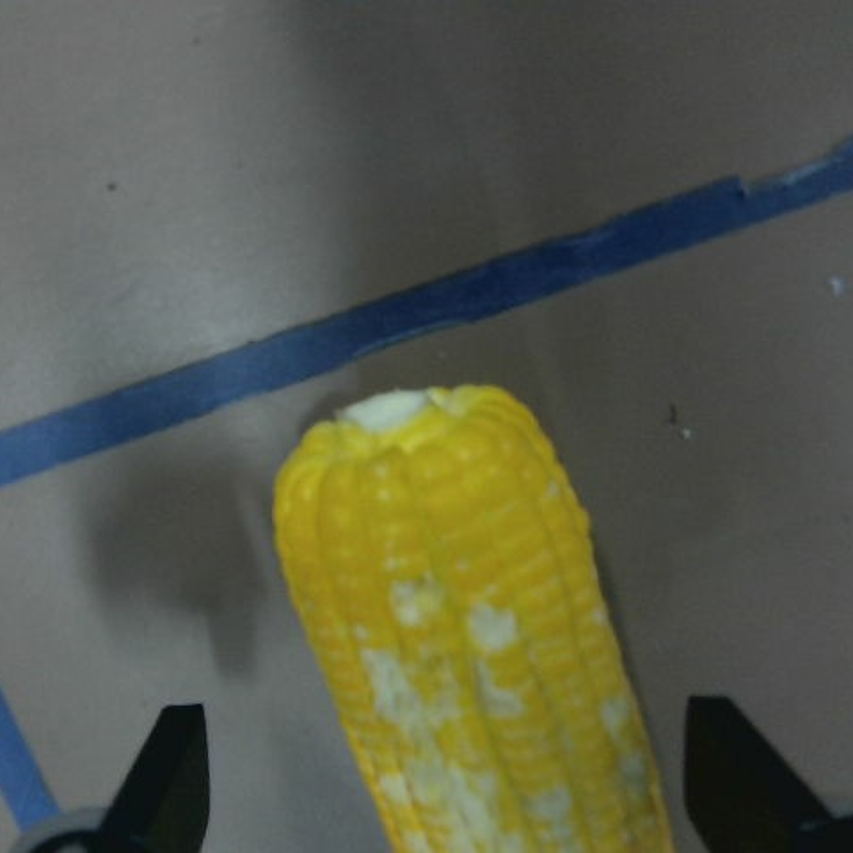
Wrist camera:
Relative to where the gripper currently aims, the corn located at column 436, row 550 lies 0.1 in to the left and 1.8 in up.
